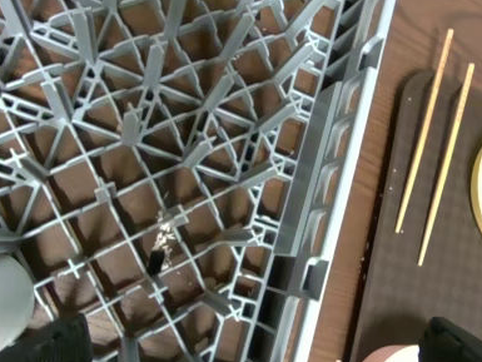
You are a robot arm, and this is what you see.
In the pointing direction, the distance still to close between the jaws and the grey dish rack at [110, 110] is twenty-seven centimetres.
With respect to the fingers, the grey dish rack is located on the left.
